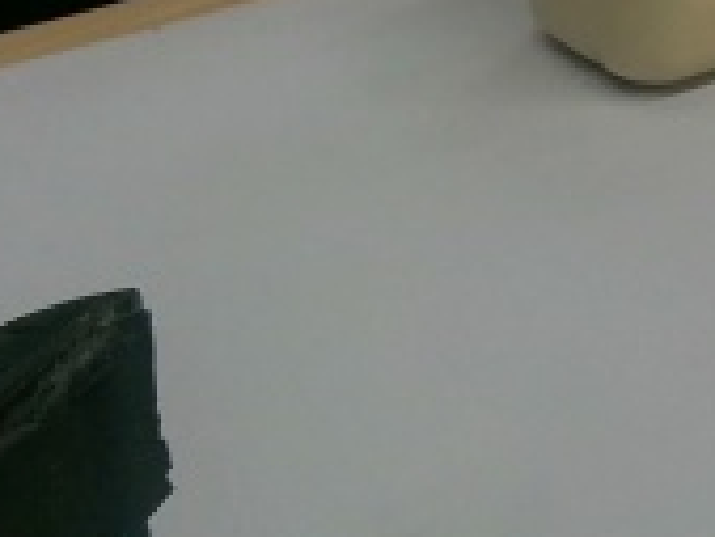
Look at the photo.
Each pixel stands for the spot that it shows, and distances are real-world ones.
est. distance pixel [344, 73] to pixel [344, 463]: 18.6 cm
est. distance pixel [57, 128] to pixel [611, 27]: 19.8 cm
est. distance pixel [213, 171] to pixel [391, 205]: 6.6 cm
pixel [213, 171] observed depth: 30.8 cm
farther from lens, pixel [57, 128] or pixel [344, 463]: pixel [57, 128]
